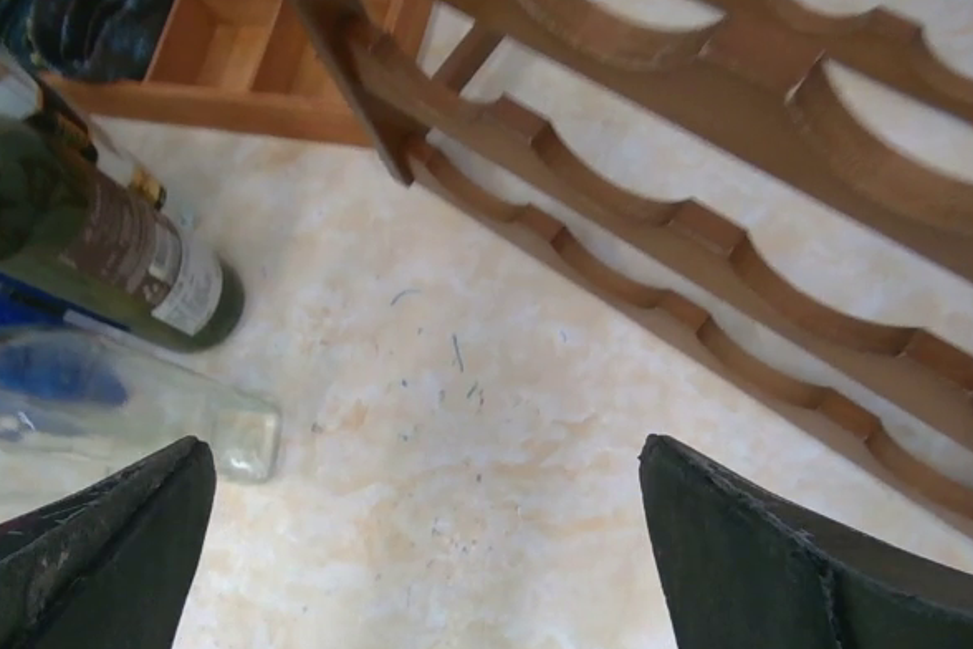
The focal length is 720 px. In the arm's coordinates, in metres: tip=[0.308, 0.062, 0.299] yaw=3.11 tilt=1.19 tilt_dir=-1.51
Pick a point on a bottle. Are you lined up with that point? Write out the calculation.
Bottle: at (19, 209)
Spot straight below the gripper: (540, 533)
Offset right in the image ~ -0.213 m
Offset up in the image ~ 0.131 m
Image right, in the arm's axes = (cos(yaw), sin(yaw)) = (cos(3.11), sin(3.11)) = (-1.000, 0.032)
Image up, in the arm's axes = (-sin(yaw), cos(yaw)) = (-0.032, -1.000)
Move = offset right * image right + offset up * image up = -0.213 * (-1.000, 0.032) + 0.131 * (-0.032, -1.000) = (0.209, -0.138) m
New position = tip + move = (0.308, 0.062) + (0.209, -0.138) = (0.517, -0.076) m
Length of the move = sqrt(0.209**2 + (-0.138)**2) = 0.250 m
Lined up (within 0.02 m)? 0.250 >= 0.02, so no
